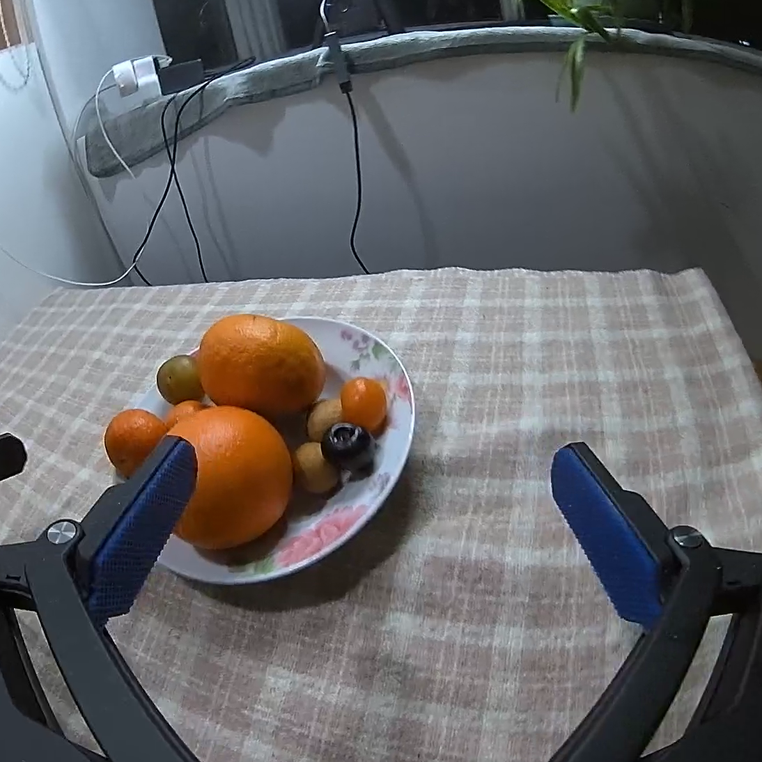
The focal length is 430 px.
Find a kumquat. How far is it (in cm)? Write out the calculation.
Pixel: (363, 404)
Opposite edges: (340, 406), (387, 406)
Size in pixels = 387 - 340 = 47 px
Real size: about 2.3 cm
Depth = focal length * real size / size in pixels = 430 * 2.3 / 47 = 21.0 cm
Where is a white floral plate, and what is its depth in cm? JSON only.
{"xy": [320, 543], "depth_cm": 16.0}
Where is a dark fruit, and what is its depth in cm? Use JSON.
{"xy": [345, 442], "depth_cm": 18.8}
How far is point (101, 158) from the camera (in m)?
0.52
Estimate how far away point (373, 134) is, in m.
0.44
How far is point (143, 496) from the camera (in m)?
0.08
